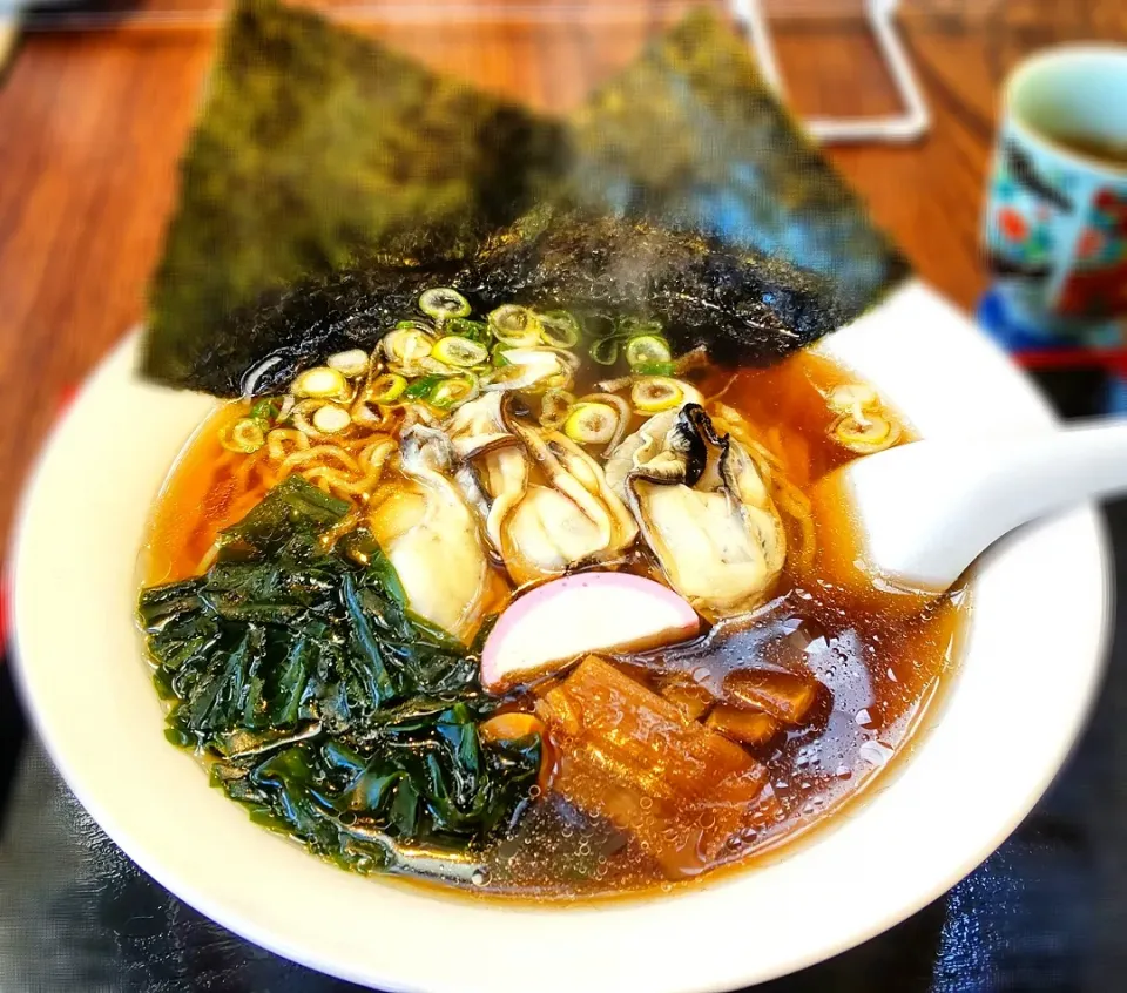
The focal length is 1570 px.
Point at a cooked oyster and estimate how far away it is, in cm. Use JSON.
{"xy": [432, 535], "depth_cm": 34.2}
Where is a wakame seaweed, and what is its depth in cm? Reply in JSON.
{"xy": [332, 694], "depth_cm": 33.3}
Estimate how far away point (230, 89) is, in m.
0.435
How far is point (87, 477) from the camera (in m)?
0.354
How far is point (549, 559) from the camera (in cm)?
34.4
